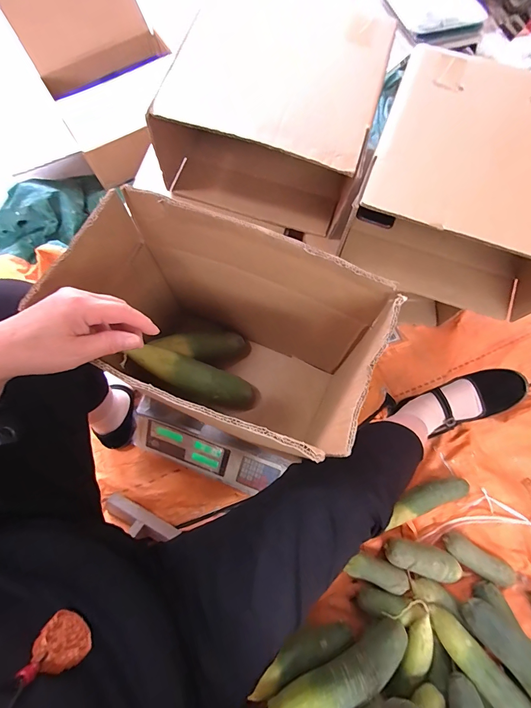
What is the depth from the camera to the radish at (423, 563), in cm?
65.2
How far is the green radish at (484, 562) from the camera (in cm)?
66.8
